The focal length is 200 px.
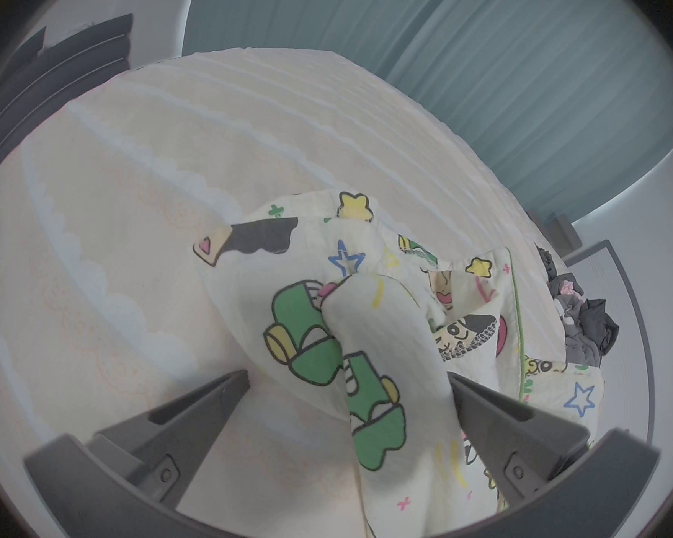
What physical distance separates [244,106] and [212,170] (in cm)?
11.3

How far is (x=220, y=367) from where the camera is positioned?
0.225 ft

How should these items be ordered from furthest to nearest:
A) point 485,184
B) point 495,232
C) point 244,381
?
point 485,184
point 495,232
point 244,381

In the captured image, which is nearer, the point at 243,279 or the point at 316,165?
the point at 243,279

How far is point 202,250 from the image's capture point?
8.4cm

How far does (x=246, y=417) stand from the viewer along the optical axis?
63 mm

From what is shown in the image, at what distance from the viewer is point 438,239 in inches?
7.15

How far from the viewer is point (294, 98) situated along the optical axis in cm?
20.5

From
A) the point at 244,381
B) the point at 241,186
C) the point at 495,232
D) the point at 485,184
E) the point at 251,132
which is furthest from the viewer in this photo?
the point at 485,184

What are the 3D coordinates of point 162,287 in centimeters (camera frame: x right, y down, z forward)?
(-7.8, 0.7, 7.1)

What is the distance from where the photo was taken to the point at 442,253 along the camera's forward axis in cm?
17.5

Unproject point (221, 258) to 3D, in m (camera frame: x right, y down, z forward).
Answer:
(-0.054, -0.005, 0.085)

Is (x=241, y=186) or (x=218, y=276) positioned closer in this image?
(x=218, y=276)

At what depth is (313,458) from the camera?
6.4 centimetres

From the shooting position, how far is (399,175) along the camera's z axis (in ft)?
0.68

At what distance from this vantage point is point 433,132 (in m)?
0.43

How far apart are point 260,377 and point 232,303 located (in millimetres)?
34

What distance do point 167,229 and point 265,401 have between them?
0.314 ft

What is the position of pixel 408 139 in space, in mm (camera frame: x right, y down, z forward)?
(122, -224, 295)

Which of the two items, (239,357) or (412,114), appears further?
(412,114)

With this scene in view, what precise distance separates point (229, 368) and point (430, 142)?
50.2cm

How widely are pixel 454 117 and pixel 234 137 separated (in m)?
1.27

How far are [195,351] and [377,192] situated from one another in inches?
6.86
